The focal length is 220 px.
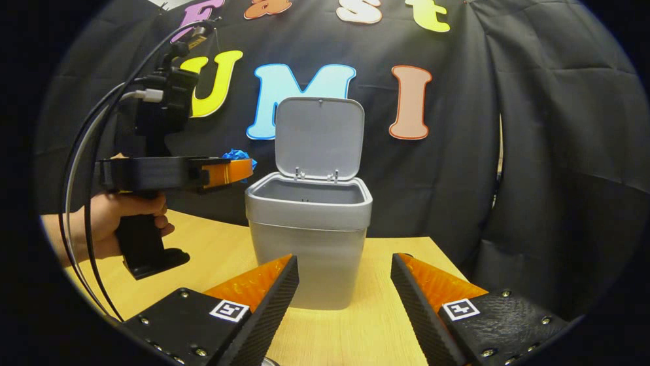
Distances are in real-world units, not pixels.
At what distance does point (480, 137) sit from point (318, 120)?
0.596 m

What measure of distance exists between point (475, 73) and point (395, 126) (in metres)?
0.438

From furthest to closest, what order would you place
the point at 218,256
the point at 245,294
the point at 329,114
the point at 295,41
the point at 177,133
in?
the point at 177,133, the point at 295,41, the point at 218,256, the point at 329,114, the point at 245,294

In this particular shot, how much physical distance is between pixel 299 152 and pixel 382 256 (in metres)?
0.421

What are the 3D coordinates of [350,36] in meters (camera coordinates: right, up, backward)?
(0.078, 0.592, -0.564)

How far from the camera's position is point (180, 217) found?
2.292 ft

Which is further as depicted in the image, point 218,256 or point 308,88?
point 308,88

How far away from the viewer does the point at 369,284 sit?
451mm

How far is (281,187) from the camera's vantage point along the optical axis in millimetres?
471

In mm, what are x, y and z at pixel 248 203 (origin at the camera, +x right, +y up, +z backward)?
(-117, -38, -303)

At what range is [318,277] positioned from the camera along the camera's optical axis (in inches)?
13.09

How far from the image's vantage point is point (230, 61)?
59.3 centimetres

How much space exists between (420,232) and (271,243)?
0.659 meters

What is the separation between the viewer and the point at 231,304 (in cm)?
7.4

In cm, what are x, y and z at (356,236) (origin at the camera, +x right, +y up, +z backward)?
(4.7, -9.3, -30.6)

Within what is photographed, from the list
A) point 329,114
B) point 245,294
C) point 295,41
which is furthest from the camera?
point 295,41

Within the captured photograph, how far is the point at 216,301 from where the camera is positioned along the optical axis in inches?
2.88

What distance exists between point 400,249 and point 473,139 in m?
0.515

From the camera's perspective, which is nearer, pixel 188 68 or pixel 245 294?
pixel 245 294

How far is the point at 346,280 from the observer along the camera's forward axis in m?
0.337

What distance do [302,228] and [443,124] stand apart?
25.76 inches

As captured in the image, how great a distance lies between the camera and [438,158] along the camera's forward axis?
678 mm

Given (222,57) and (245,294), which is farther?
(222,57)
